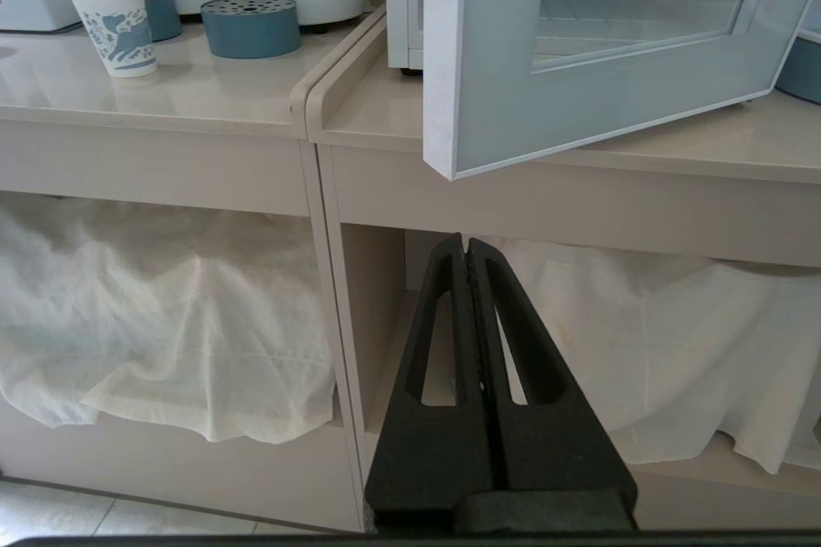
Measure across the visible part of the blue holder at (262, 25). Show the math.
Actual size ≈ 11.1 cm
Edge pixels: (206, 32), (297, 22)
Size in the image = √((297 - 206)² + (32 - 22)²) = 92 px
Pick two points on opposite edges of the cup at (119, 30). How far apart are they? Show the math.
Actual size ≈ 6.1 cm
Edge pixels: (89, 36), (149, 25)
Size in the image = √((149 - 89)² + (36 - 25)²) = 61 px
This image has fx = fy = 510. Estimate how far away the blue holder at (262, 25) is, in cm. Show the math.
Depth = focal length × actual size / size in the image = 510 × 11.1 / 92 = 61.5 cm
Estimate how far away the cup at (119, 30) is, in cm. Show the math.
Depth = focal length × actual size / size in the image = 510 × 6.1 / 61 = 51.0 cm
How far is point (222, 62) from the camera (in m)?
0.62
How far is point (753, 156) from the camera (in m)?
0.43
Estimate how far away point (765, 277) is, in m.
0.61
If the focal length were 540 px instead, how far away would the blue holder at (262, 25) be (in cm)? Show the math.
Depth = focal length × actual size / size in the image = 540 × 11.1 / 92 = 65.2 cm
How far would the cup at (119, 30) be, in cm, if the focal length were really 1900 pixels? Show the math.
Depth = focal length × actual size / size in the image = 1900 × 6.1 / 61 = 190.0 cm
